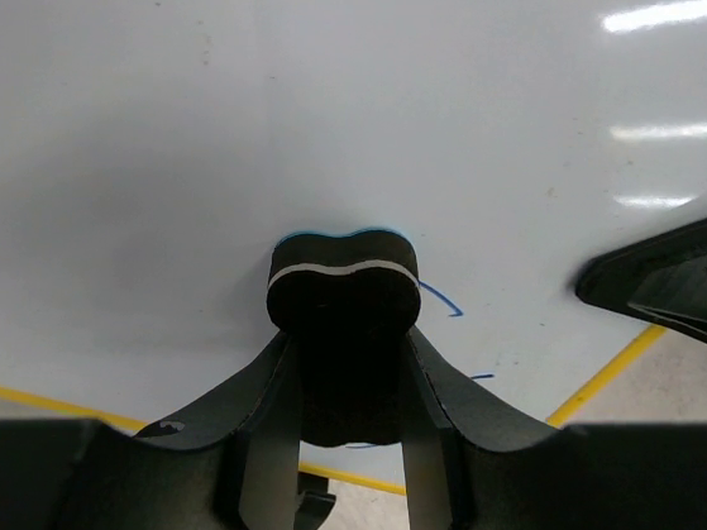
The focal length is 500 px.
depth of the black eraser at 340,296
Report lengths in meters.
0.122 m
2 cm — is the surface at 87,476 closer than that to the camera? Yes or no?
No
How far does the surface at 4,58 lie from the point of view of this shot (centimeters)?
10.0 cm
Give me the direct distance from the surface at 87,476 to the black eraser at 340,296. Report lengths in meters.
0.091 m
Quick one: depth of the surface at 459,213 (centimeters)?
12.3 cm
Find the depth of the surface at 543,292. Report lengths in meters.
0.140 m
